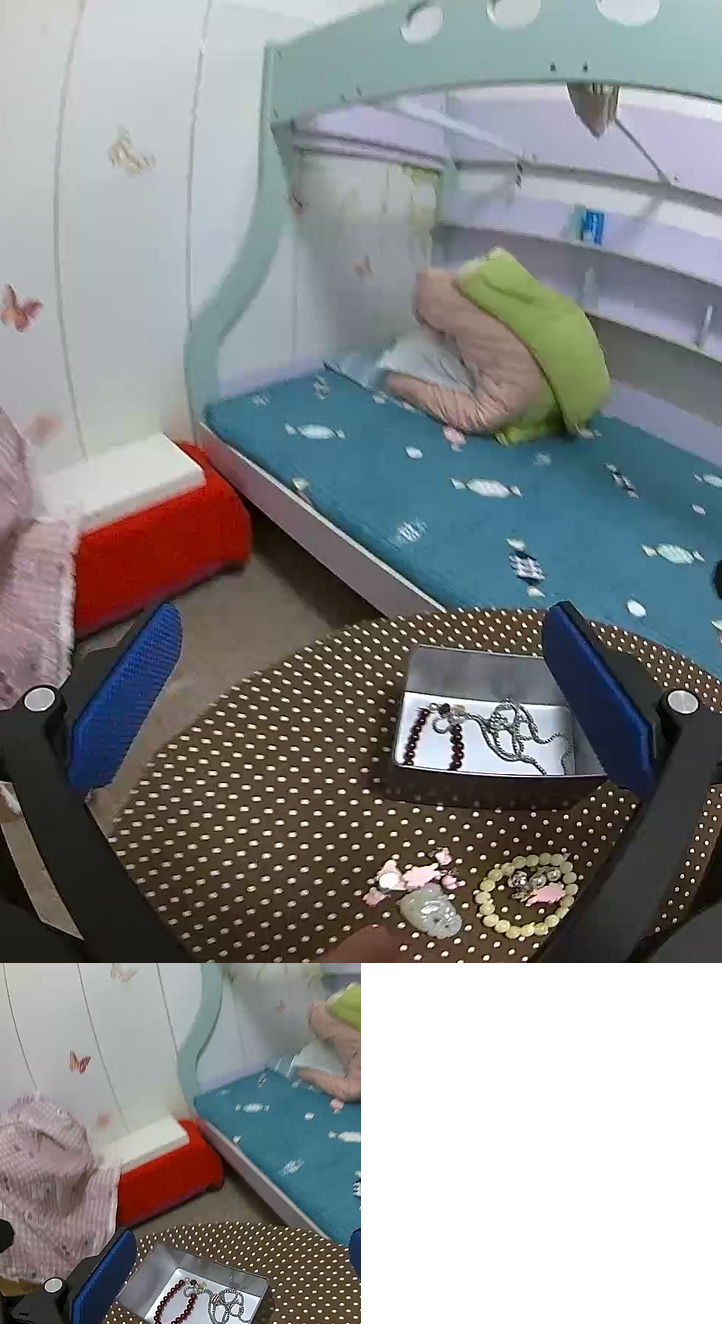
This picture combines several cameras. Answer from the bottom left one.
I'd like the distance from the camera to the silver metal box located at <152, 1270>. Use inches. Roughly 11.7 in.
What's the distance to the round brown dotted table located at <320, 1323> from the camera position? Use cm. It's roughly 20.7 cm from the lens.
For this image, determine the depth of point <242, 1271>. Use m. 0.235 m or so.
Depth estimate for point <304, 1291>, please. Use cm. Maybe 24.7 cm.
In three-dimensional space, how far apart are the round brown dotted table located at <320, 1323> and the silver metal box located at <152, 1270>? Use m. It comes to 0.205 m.
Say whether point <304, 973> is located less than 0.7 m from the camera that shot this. no
